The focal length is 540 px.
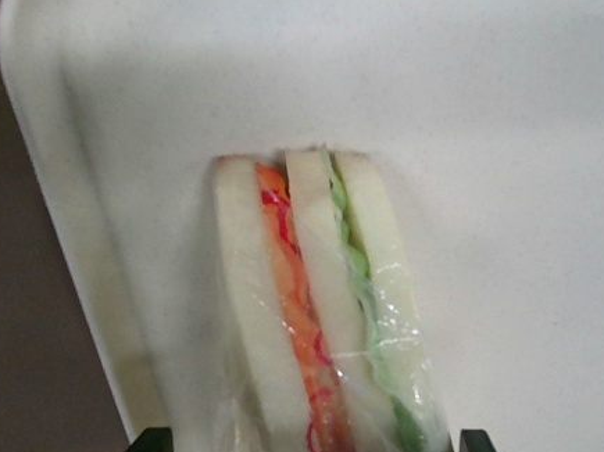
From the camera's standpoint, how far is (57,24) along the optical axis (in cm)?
14.9

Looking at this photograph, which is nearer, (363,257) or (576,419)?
(363,257)

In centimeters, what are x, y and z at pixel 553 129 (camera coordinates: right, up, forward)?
(8.5, 3.3, 17.7)

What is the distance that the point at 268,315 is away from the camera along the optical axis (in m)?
0.136

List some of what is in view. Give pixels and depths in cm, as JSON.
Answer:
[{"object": "cream tray", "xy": [579, 137], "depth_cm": 18.0}, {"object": "sandwich", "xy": [322, 345], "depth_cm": 13.2}]

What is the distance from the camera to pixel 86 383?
18.8 centimetres

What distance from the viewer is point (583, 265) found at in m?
0.197

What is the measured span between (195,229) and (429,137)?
80 mm

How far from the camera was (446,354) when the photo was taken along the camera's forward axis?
0.202 meters

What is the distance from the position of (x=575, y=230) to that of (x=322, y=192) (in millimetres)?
102

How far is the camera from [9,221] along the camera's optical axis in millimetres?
168

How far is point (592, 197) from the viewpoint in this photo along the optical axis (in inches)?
7.40

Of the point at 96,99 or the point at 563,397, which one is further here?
the point at 563,397

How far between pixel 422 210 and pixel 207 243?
7.2 centimetres

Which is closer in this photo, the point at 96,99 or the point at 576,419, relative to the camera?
the point at 96,99

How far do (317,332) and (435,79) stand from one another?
8.8 centimetres

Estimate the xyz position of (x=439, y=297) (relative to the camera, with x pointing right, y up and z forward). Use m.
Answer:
(0.051, -0.026, 0.193)

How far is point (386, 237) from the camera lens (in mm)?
151
